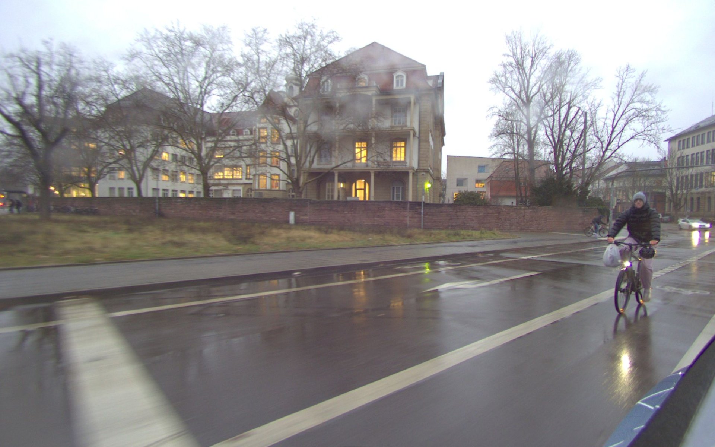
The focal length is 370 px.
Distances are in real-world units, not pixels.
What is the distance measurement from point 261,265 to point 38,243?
21.1ft

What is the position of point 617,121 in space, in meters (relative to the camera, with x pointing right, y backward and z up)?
(25.84, -36.01, 9.14)

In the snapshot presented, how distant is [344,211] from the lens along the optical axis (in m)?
33.4

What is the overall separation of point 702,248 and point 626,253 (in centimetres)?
1750

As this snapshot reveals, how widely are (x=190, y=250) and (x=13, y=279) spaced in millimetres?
4270

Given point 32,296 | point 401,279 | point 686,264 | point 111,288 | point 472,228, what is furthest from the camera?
point 472,228

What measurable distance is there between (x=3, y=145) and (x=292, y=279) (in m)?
58.0

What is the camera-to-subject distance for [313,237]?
53.1 ft

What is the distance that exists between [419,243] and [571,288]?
367 inches

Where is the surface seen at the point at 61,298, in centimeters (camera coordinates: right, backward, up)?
(-516, -654, -134)

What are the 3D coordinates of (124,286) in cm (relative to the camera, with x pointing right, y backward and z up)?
(-448, -726, -127)

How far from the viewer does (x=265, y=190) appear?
2777 inches

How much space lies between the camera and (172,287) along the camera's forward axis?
25.3 ft

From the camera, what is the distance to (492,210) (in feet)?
105

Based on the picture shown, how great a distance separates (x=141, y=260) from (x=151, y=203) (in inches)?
1418

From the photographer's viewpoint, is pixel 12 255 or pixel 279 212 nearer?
pixel 12 255

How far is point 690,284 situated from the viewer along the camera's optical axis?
8573mm

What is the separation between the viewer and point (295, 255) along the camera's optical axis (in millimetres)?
11883

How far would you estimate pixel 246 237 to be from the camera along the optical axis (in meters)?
15.6

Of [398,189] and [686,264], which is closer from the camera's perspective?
[686,264]

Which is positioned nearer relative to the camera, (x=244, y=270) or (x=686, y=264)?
(x=244, y=270)

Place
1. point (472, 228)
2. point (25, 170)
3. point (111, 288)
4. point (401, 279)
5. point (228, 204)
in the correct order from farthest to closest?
1. point (25, 170)
2. point (228, 204)
3. point (472, 228)
4. point (401, 279)
5. point (111, 288)

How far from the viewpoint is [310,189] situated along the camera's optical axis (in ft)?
157
